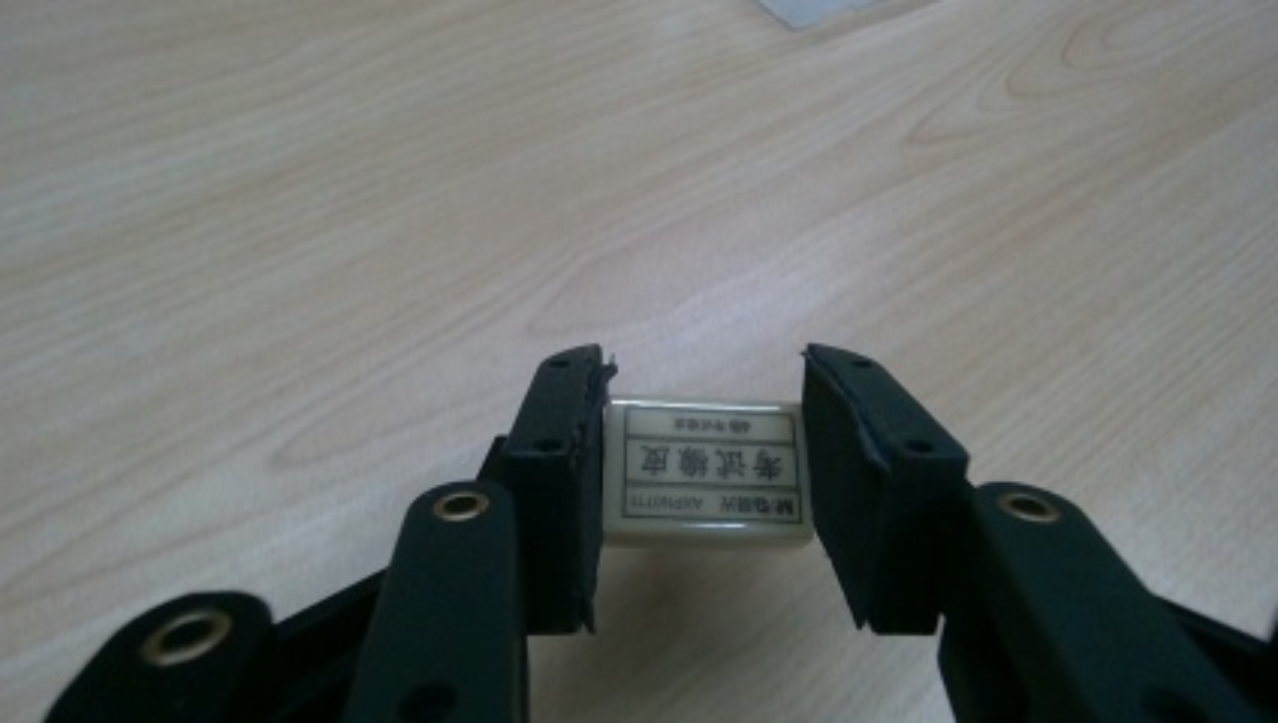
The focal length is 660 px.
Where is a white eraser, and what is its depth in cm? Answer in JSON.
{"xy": [703, 459], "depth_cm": 10.1}
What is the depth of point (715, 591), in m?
0.127
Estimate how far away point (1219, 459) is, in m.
0.148
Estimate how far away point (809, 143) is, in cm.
19.3
